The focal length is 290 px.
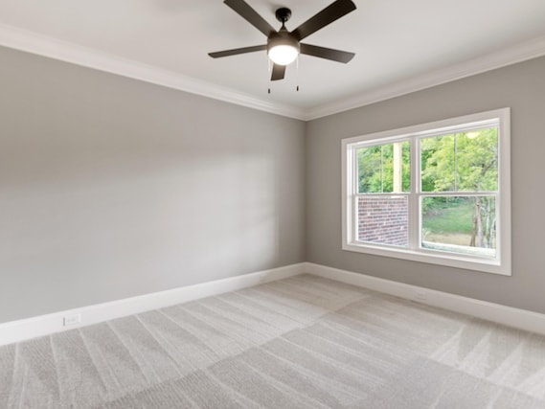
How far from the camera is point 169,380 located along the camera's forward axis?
2.09 meters

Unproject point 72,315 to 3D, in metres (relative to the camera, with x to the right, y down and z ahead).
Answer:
(-2.03, 1.12, 2.84)

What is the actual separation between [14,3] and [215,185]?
8.40 ft

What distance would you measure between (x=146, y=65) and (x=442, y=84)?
3.52m

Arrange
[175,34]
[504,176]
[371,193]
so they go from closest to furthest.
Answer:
1. [175,34]
2. [504,176]
3. [371,193]

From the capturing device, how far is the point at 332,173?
15.8 ft

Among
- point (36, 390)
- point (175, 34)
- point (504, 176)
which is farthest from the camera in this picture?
point (504, 176)

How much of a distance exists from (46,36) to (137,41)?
0.83m

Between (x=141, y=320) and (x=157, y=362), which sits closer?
(x=157, y=362)

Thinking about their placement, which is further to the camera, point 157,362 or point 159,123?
point 159,123

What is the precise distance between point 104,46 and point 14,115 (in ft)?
3.52

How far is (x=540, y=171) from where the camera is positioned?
2979 millimetres

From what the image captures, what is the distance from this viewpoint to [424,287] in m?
3.76

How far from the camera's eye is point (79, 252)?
9.54 ft

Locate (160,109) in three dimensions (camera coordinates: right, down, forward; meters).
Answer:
(-1.38, -1.16, 3.49)

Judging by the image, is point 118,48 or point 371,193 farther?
point 371,193

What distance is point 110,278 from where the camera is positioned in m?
3.11

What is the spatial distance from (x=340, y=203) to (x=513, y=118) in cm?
231

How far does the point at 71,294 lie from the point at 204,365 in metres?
1.65

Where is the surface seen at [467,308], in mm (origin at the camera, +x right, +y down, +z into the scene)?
(2207, 1184, 3387)

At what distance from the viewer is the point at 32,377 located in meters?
2.07

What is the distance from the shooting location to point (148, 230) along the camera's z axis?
3.39 metres

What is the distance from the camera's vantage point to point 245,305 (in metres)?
3.59
